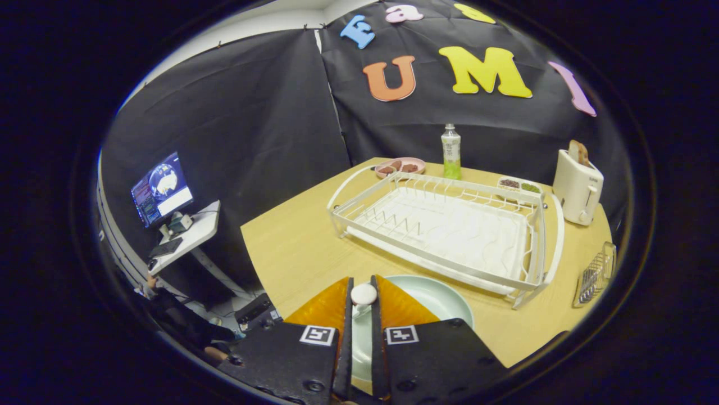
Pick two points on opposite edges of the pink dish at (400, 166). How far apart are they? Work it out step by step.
Real size ≈ 22.8 cm
Edge pixels: (373, 170), (425, 163)
Size in the image = √((425 - 373)² + (170 - 163)²) = 52 px
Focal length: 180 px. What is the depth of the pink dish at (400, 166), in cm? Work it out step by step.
Depth = focal length · real size / size in the image = 180 · 22.8 / 52 = 78.9 cm
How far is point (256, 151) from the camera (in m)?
0.766
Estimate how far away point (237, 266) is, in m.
0.876
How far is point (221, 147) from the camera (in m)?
0.635
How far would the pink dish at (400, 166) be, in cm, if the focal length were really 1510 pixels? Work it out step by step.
Depth = focal length · real size / size in the image = 1510 · 22.8 / 52 = 662.1 cm
